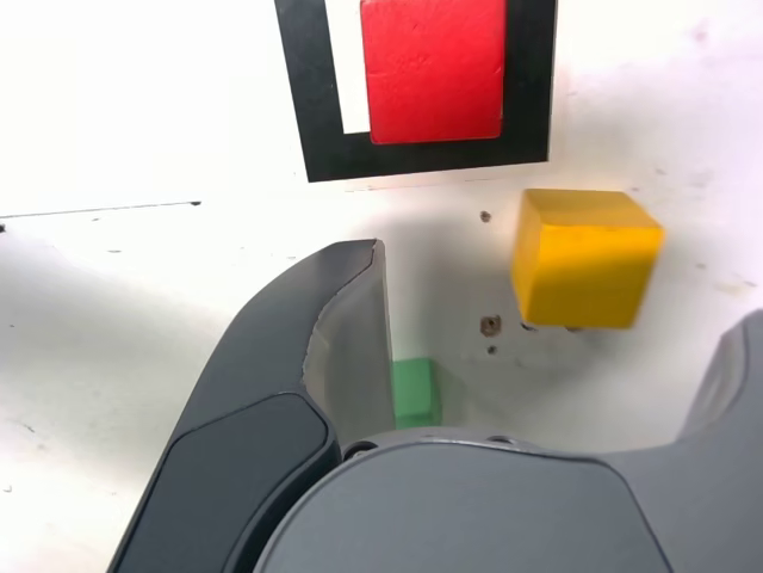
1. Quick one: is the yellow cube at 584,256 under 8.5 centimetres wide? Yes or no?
yes
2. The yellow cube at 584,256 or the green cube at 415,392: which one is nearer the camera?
the yellow cube
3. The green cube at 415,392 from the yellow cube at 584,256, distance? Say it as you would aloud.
ten centimetres
